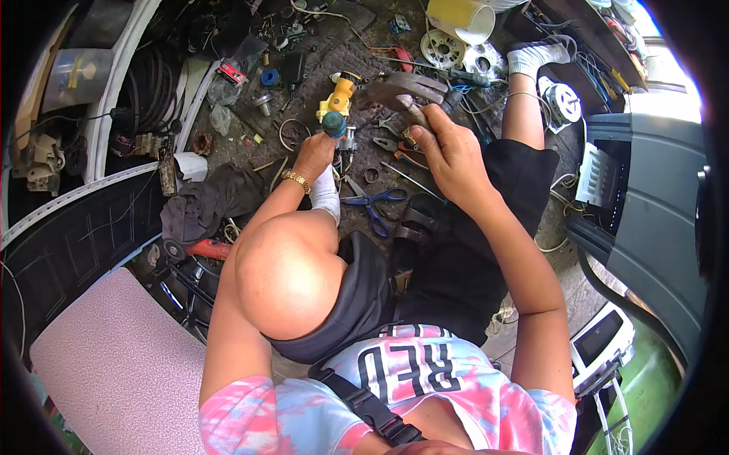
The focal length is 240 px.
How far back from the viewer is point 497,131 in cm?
51.7

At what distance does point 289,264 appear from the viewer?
0.197 metres

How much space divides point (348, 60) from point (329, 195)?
36.8 cm

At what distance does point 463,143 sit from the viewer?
21.3 cm

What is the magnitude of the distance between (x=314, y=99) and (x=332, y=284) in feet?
1.728

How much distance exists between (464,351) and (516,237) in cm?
15.0

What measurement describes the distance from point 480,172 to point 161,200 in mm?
951

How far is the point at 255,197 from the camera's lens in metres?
0.668

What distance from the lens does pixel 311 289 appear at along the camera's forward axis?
0.200 metres

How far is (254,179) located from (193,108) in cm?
33.8

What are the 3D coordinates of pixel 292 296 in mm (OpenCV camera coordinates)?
(-54, 58, 190)

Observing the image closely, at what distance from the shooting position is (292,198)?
1.354 feet

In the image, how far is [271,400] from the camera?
159 millimetres

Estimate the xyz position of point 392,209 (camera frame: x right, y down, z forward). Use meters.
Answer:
(0.101, -0.053, 0.653)

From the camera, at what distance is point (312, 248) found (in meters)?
0.232

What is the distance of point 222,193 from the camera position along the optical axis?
0.624 metres

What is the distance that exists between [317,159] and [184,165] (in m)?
0.436

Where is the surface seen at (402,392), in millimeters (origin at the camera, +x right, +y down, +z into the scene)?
(48, 169, 195)
